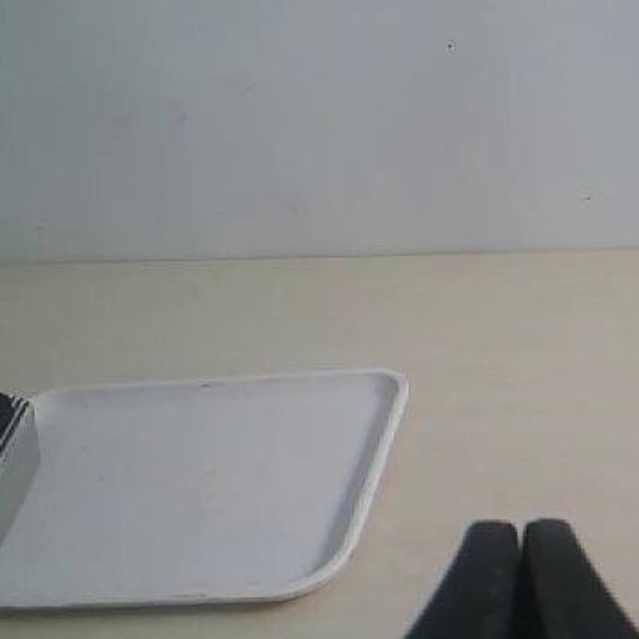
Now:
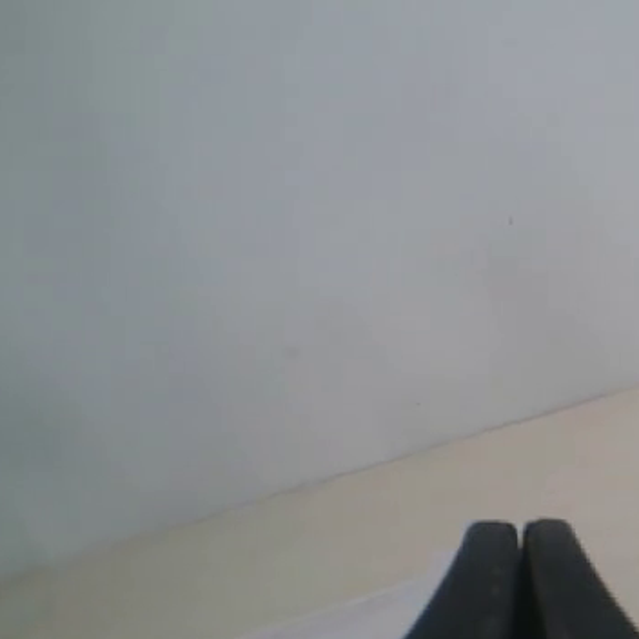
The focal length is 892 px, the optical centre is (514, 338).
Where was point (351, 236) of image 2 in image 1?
[265, 13]
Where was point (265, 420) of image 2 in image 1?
[123, 185]
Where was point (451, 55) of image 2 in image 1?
out of view
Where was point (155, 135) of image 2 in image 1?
out of view
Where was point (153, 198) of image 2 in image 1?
out of view
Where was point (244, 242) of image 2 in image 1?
out of view
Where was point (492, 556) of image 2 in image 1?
on the gripper
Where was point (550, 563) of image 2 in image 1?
on the gripper
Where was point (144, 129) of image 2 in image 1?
out of view
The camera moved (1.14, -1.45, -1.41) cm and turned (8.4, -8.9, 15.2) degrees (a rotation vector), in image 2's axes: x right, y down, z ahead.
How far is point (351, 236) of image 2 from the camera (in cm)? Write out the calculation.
Same point in image 1: (265, 13)
Lens distortion: small
Corrected for the turn = (265, 13) rotated by (-8.4, 8.9, -15.2) degrees = (360, 215)
Parallax in y = 215 - 236 = -21 px
Pixels from centre = 215 - 338 = -123 px
Depth = (focal length · move down - pixels from centre · move ahead) / parallax = (892 · (-1.45) - (-123) · (-1.41)) / (-21) = (-1293.4 - 173.43) / (-21) = -1466.83 / (-21) = 69.8 cm
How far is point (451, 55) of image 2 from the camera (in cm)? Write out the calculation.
Same point in image 1: out of view, so can't triangulate
Depth ≈ 62.3 cm
